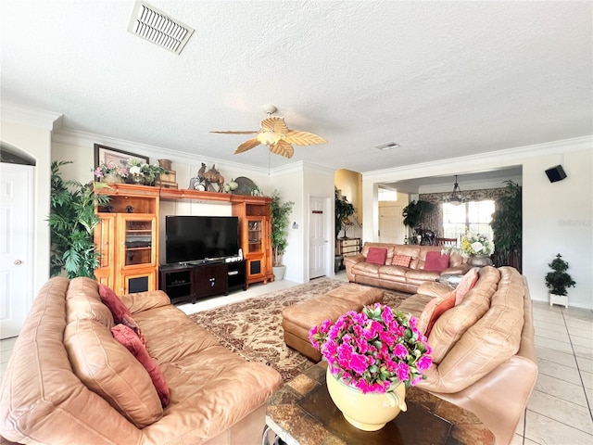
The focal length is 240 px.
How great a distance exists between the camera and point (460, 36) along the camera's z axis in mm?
1708

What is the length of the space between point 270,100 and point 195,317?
115 inches

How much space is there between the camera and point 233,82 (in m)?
2.28

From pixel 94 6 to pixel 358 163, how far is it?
468cm

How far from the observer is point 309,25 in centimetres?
163

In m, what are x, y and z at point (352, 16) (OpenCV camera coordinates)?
(0.36, -1.31, 1.55)

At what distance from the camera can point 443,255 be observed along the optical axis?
4523mm

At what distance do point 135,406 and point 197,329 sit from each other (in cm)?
113

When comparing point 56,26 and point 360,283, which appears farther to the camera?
point 360,283

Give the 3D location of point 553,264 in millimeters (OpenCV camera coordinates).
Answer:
(4085, 670, 3869)

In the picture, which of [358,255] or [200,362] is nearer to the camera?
[200,362]

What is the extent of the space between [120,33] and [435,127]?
3539 mm

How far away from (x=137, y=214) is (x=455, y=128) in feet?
15.6

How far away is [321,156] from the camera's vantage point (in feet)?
15.7

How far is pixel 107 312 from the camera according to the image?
144 centimetres

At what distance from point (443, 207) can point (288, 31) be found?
315 inches

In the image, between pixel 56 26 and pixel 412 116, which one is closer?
pixel 56 26

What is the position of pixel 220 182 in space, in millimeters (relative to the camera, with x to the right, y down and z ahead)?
(-1510, -796, 4812)

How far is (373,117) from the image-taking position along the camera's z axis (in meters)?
3.01

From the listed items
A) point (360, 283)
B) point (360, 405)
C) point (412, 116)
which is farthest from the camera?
point (360, 283)

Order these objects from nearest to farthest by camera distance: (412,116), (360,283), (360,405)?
(360,405)
(412,116)
(360,283)

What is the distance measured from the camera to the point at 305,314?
239 centimetres

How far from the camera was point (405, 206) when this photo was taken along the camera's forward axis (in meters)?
8.37
